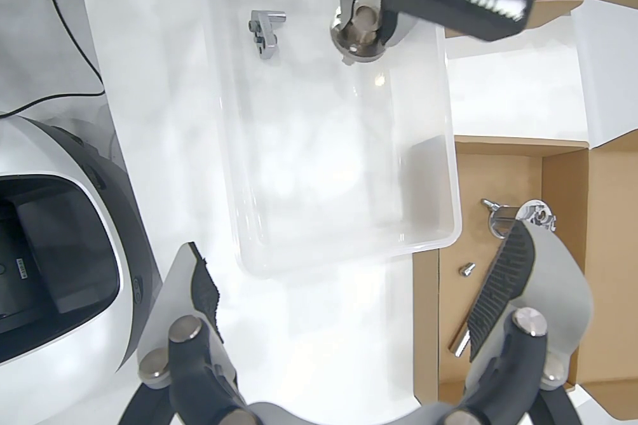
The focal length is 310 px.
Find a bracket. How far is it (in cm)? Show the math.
Pixel: (265, 31)
Edge pixels: (258, 52), (270, 11)
Span in the image = √((270 - 258)² + (52 - 11)²) = 43 px
True span ≈ 4.5 cm
Depth = focal length × true span / span in the image = 310 × 4.5 / 43 = 32.4 cm
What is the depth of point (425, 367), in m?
0.358
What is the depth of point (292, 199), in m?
0.333
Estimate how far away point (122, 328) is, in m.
0.547
